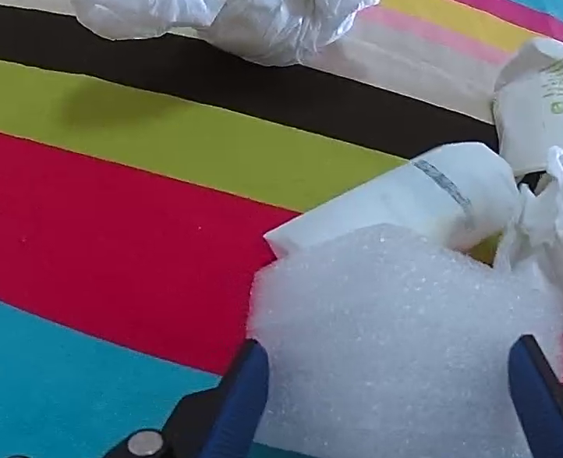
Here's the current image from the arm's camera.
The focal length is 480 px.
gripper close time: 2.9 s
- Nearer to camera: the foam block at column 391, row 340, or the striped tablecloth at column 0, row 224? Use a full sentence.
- Between the foam block at column 391, row 340 and the striped tablecloth at column 0, row 224, the one closer to the camera is the foam block.
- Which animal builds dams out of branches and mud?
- Beavers build dams out of branches and mud.
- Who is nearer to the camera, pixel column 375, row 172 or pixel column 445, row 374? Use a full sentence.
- Comparing how far pixel column 375, row 172 and pixel column 445, row 374 are from the camera, the nearer is pixel column 445, row 374.
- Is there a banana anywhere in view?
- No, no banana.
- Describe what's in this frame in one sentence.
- A gripper with blue-and-black fingers is around a piece of translucent white foam, with crumpled white plastic and white paper-like items nearby on a colourful striped cloth.
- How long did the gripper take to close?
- The gripper took 2.9 s to close.
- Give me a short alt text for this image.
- Gripper at white foam on striped cloth
